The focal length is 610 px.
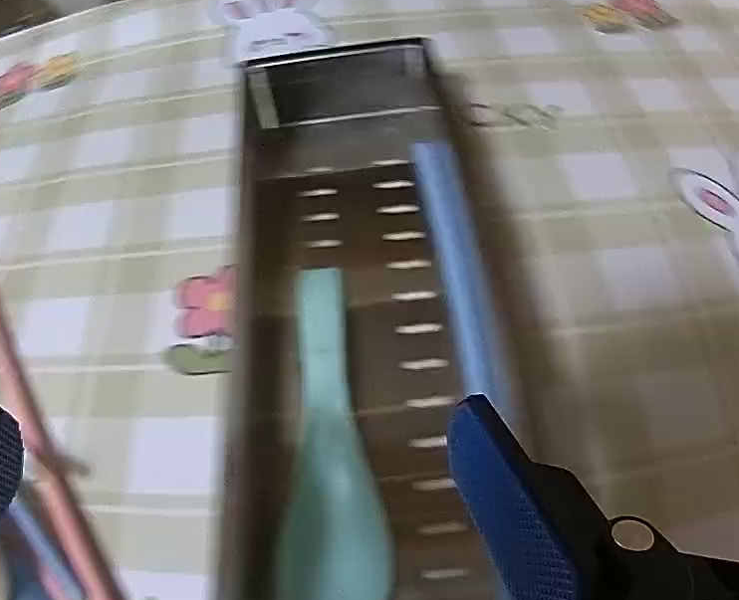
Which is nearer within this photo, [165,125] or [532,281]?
[532,281]

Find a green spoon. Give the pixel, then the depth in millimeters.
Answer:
[331,492], 198 millimeters

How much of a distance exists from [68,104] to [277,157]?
164mm

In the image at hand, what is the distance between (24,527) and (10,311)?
115 mm

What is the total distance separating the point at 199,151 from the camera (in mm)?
313

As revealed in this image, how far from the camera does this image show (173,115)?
0.333 metres

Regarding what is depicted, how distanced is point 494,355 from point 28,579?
180 mm

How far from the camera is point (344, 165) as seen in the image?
301 mm

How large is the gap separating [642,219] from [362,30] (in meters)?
0.215

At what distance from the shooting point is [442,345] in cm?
24.0

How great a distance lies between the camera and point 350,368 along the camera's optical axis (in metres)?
0.237

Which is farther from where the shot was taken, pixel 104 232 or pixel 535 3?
pixel 535 3

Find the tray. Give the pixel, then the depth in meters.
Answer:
(341, 94), 0.308 meters

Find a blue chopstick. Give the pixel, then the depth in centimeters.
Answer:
[455,273], 25.1 centimeters

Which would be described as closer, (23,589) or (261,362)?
(23,589)

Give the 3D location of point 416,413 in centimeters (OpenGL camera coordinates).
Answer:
(1.8, -4.1, -22.5)

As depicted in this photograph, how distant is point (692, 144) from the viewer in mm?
299

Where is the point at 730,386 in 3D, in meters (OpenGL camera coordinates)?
(0.151, -0.037, -0.221)

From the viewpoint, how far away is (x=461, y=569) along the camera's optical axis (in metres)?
0.191

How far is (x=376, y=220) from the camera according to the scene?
278 millimetres
